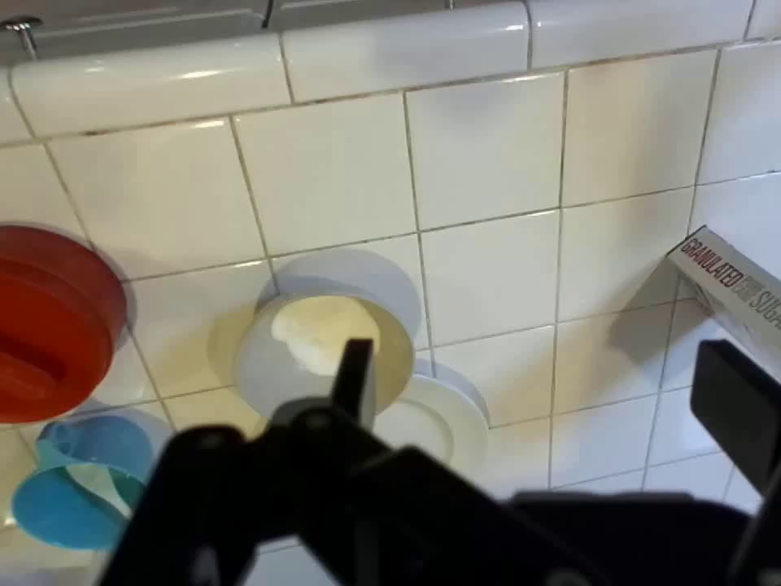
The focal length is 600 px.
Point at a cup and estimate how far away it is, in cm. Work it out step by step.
Location: (63, 511)
Endpoints: (56, 545), (111, 416)
Size in pixels = sqrt((111 - 56)^2 + (545 - 416)^2) = 140 px
True size ≈ 10.3 cm
Depth = focal length * true size / size in pixels = 600 * 10.3 / 140 = 44.1 cm
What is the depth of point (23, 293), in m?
0.352
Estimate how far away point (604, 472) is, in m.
0.642
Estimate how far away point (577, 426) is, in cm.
59.4
